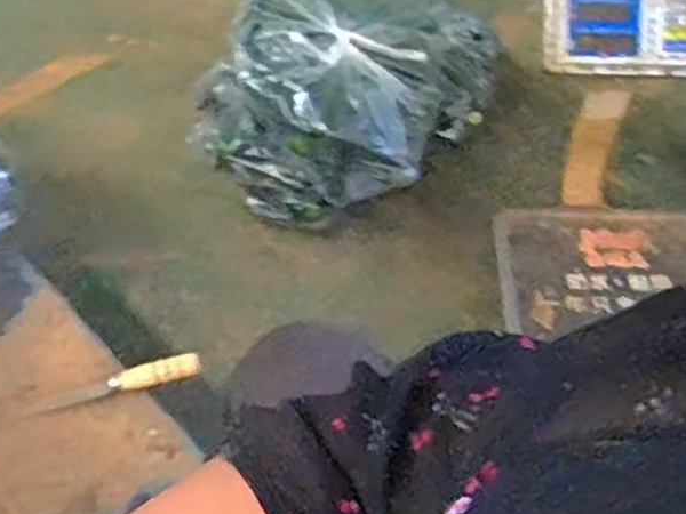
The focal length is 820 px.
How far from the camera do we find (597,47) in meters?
1.040

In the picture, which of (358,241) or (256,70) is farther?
(358,241)

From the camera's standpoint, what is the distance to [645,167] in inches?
54.62

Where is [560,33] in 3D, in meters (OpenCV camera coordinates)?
(0.270, -0.277, 0.993)

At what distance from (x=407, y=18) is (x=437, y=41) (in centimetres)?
6.3

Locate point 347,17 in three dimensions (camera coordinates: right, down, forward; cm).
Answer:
(0.6, -34.4, 115.4)

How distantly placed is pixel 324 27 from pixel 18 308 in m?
0.539

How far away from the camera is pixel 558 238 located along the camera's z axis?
3.787 ft

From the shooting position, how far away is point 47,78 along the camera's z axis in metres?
1.420

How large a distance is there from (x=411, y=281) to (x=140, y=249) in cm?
40.3

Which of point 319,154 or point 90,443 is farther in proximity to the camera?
point 319,154

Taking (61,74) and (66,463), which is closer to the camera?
(66,463)

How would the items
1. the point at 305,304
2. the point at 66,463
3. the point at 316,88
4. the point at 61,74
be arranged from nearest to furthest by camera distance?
the point at 66,463 → the point at 316,88 → the point at 305,304 → the point at 61,74

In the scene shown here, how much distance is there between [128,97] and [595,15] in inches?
33.59

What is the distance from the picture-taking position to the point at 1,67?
61.63 inches

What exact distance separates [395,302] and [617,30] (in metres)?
0.483

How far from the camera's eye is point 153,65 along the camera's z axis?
59.33 inches

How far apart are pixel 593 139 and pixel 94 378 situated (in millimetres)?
776

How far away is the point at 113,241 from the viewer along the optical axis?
3.926 feet

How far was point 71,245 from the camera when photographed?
116.4 centimetres

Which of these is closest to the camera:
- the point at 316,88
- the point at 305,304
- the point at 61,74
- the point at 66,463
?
the point at 66,463

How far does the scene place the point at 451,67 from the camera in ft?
4.103

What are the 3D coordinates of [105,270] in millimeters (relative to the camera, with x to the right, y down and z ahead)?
(-337, 17, 1169)
